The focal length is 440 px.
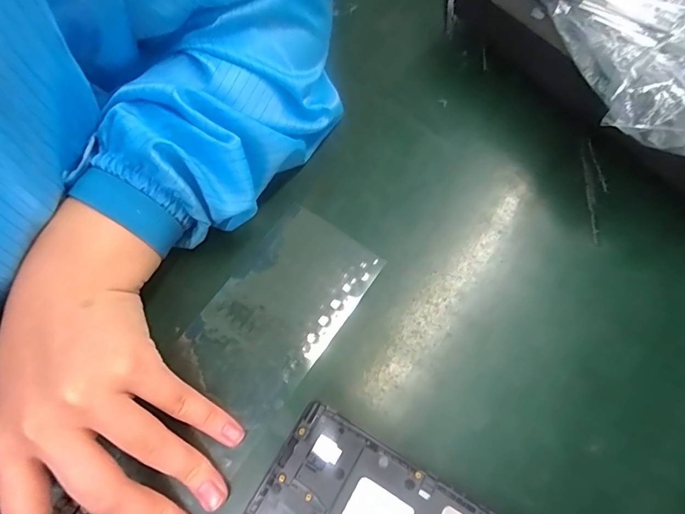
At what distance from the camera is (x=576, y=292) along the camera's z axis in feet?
0.84

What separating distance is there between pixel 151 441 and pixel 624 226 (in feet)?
0.95

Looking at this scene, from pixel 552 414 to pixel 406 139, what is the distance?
191mm

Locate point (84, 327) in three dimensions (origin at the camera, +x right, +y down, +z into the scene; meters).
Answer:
(-0.114, 0.031, 0.193)

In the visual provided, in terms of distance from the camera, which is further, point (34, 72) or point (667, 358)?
point (667, 358)

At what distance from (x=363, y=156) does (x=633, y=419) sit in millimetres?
217

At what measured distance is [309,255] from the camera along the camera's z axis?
0.26 meters

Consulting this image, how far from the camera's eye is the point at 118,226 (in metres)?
0.21

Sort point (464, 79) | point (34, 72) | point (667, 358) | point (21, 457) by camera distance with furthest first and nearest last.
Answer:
point (464, 79) > point (667, 358) > point (21, 457) > point (34, 72)

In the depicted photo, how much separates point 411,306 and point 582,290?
4.02 inches

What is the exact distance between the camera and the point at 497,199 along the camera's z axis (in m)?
0.28

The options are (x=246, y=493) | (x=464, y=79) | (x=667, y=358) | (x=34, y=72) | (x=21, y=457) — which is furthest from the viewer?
(x=464, y=79)

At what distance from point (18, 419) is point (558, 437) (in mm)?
255

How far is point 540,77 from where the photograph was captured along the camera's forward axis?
0.944 feet

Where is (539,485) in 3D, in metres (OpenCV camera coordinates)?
(0.100, 0.115, 0.220)

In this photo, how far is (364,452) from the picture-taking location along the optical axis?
202 mm

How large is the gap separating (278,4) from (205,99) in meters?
0.07

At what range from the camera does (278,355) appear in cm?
24.0

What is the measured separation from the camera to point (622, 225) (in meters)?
0.27

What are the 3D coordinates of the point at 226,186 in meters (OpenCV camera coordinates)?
(-0.060, -0.036, 0.225)

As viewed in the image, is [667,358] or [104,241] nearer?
[104,241]

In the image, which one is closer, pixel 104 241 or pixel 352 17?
pixel 104 241

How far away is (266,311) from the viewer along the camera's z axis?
0.25 m
